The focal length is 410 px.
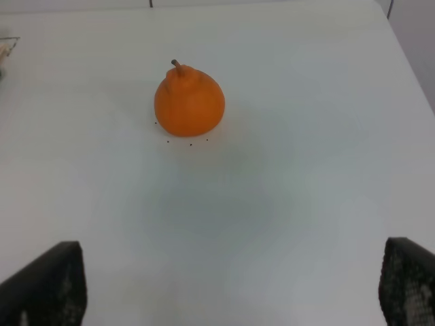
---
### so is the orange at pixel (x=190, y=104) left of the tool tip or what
Yes.

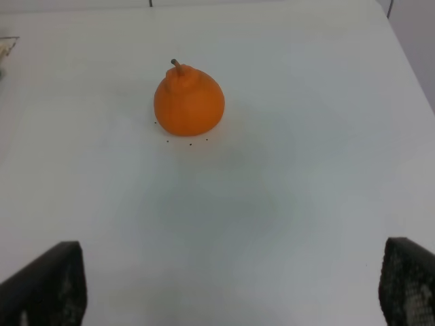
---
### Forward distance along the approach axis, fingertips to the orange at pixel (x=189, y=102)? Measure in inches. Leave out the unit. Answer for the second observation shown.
14.0

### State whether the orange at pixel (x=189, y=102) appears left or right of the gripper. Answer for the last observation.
left

